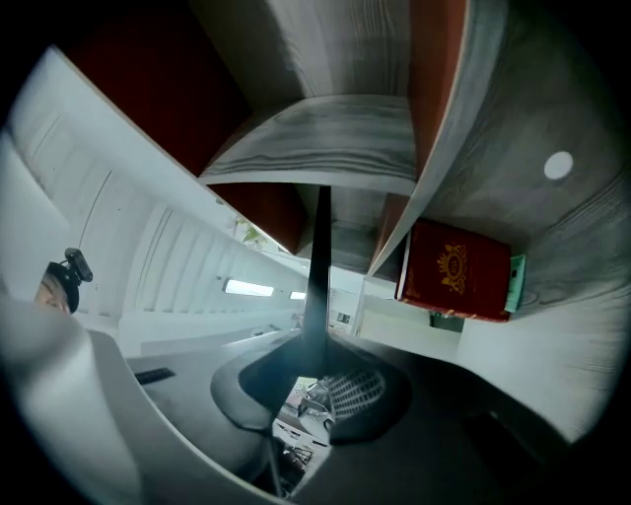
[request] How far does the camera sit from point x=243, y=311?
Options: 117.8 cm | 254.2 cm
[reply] 254.2 cm
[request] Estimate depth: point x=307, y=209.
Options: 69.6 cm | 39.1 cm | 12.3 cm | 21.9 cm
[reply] 39.1 cm
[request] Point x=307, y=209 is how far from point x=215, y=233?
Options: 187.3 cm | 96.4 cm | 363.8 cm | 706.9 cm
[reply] 187.3 cm
